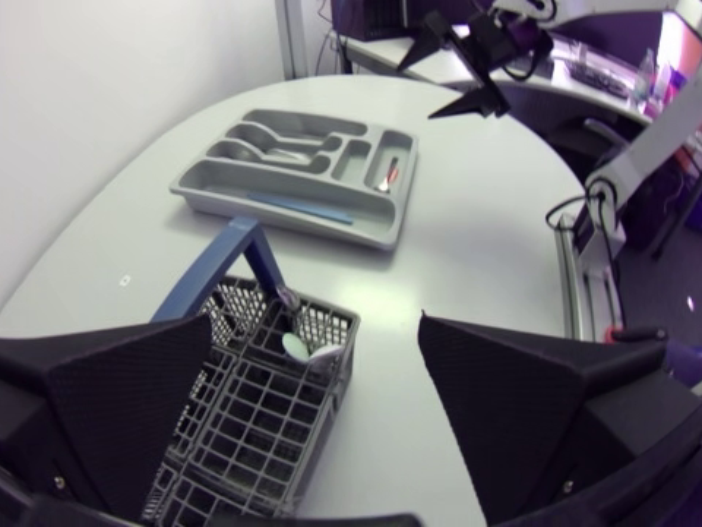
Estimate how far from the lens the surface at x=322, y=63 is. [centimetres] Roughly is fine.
131 centimetres.
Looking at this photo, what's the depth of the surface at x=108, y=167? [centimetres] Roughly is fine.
58 centimetres.
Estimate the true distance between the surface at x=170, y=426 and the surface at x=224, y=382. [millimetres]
154 millimetres.
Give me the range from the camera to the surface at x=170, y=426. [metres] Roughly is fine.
0.07 metres.
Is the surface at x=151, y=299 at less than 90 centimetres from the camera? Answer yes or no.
Yes.
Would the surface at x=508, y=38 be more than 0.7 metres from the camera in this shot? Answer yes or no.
No.
